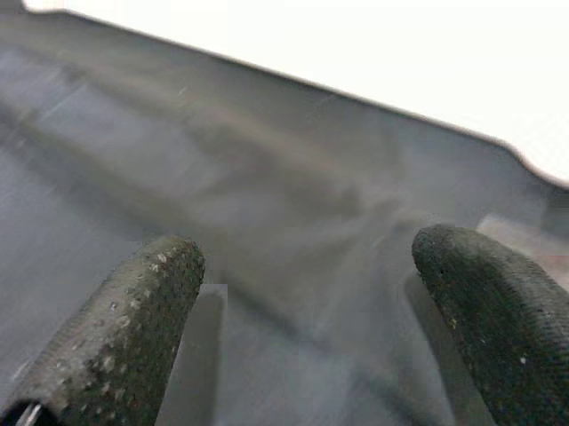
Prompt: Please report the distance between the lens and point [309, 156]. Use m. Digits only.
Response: 0.203

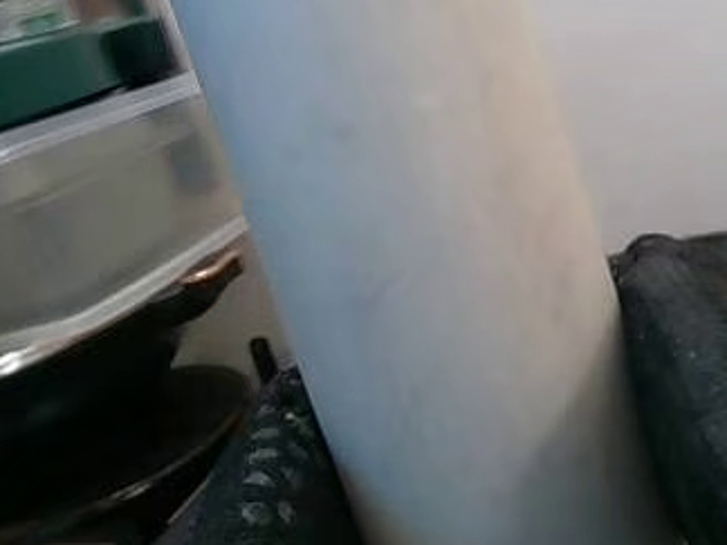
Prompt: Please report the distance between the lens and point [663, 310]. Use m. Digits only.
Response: 0.077

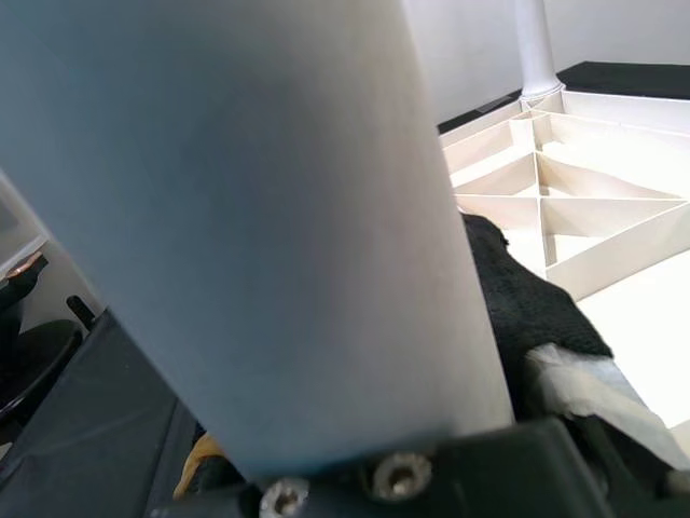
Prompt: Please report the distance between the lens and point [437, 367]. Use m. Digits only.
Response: 0.063

